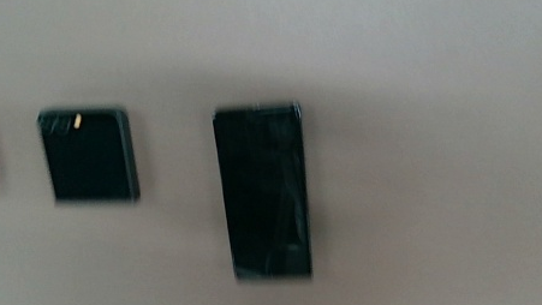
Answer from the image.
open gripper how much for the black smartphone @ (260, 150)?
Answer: Side to side, the width of the black smartphone @ (260, 150) is about 6.9 cm.
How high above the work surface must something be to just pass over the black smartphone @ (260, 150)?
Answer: Measured up from the work surface, the highest point of the black smartphone @ (260, 150) is at 1.7 cm.
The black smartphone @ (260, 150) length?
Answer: The longest visible dimension of the black smartphone @ (260, 150) is 15.1 cm.
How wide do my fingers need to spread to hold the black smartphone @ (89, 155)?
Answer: The breadth of the black smartphone @ (89, 155) is about 7.5 cm.
